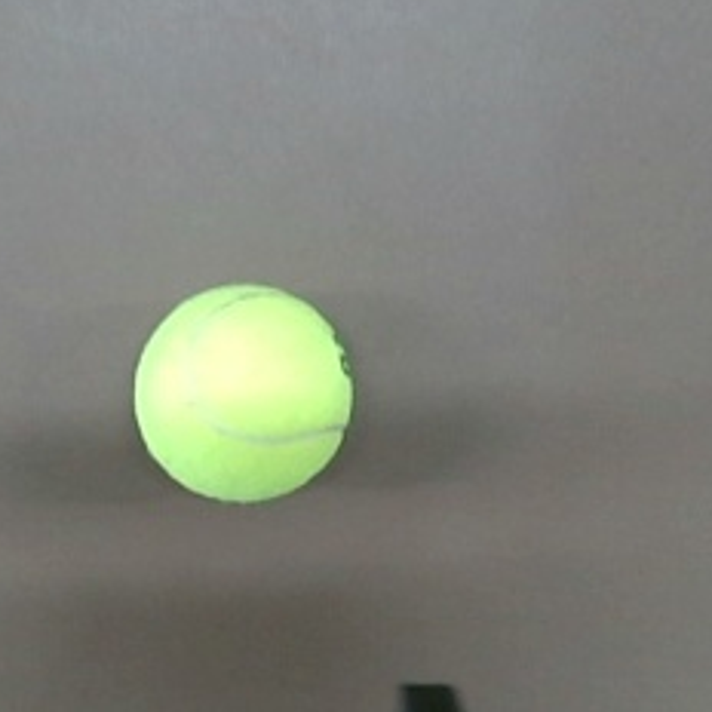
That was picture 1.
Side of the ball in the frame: left.
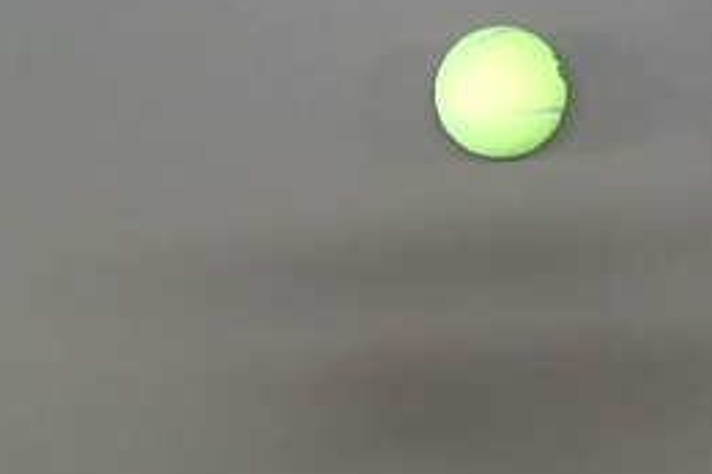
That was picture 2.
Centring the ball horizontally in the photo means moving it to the left.
